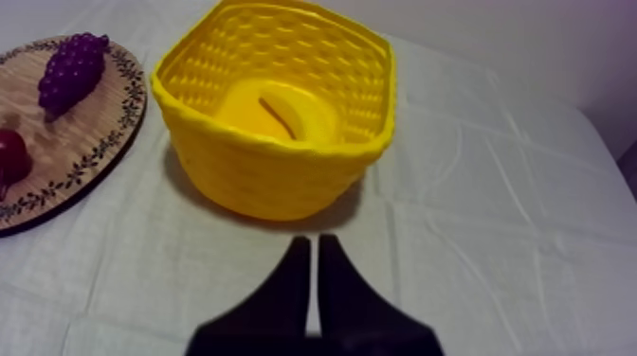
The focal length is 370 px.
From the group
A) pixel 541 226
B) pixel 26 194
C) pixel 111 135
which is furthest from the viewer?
pixel 541 226

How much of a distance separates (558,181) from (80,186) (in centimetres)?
59.9

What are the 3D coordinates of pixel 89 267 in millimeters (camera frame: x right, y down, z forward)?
(-183, 68, 233)

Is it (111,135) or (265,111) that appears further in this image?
(265,111)

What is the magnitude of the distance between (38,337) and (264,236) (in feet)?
0.67

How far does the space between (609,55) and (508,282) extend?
651 millimetres

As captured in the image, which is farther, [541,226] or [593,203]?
[593,203]

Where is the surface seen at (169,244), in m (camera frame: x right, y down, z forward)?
(-0.126, 0.052, 0.268)

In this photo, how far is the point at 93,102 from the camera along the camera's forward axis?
0.33 m

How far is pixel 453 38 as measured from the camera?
24.60 inches

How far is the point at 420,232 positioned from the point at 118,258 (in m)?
0.27

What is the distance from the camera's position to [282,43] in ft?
1.28

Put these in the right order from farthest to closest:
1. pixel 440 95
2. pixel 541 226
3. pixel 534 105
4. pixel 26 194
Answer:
pixel 534 105
pixel 440 95
pixel 541 226
pixel 26 194

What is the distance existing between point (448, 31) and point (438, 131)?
27.0 centimetres

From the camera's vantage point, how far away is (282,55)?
1.320 feet

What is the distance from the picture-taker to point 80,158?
0.920ft

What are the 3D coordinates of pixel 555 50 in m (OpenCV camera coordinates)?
(0.467, -0.267, 0.625)

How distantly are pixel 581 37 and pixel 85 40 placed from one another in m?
0.85

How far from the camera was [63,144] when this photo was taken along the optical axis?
28.9 centimetres

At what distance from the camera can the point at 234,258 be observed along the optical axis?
277mm

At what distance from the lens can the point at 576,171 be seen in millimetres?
518

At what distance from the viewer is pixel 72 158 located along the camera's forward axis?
280 millimetres

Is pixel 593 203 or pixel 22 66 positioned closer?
pixel 22 66
